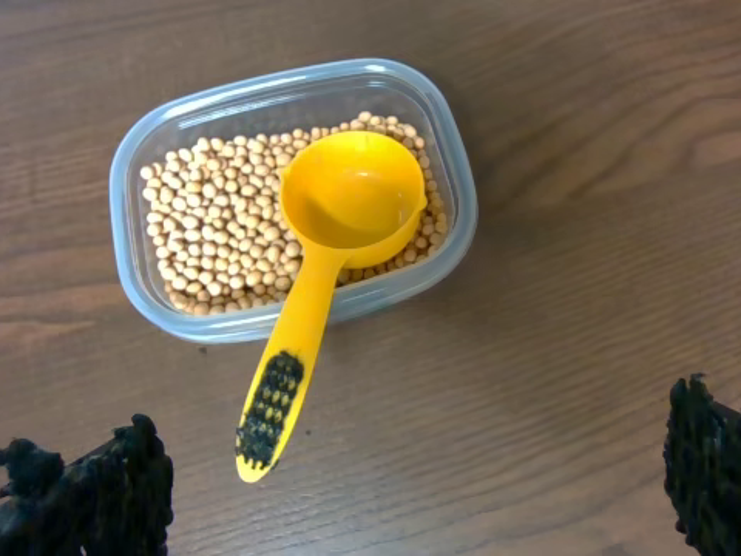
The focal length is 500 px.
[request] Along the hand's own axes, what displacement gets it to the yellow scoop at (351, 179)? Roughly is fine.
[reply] left: 2 cm, then up: 1 cm, then forward: 17 cm
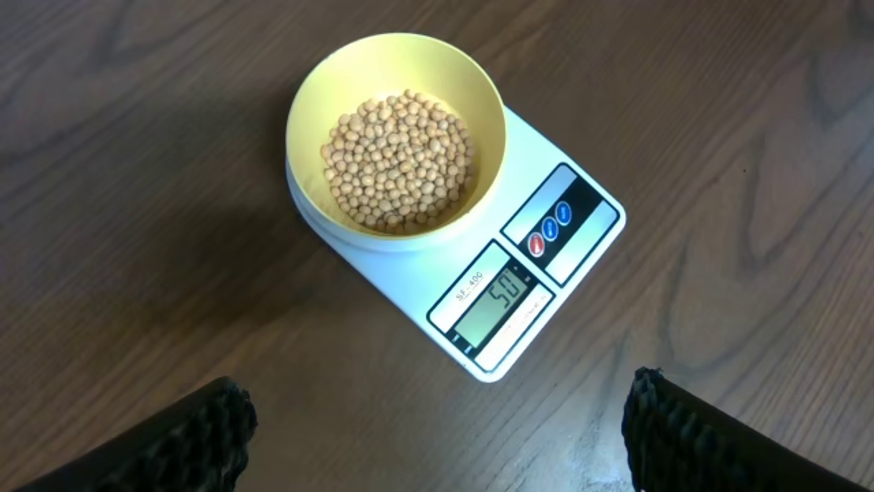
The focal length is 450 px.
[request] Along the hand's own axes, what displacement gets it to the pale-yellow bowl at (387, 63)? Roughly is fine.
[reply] left: 3 cm, then up: 5 cm, then forward: 22 cm
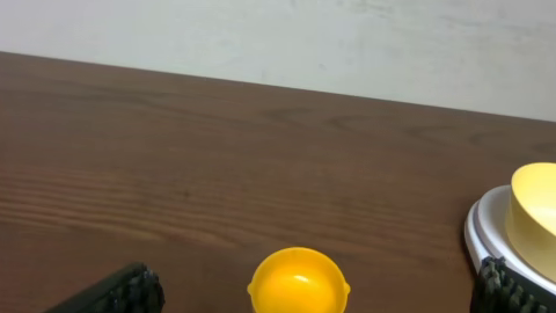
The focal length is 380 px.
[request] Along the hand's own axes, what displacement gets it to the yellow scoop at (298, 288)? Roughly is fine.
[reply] left: 2 cm, then down: 13 cm, then forward: 13 cm
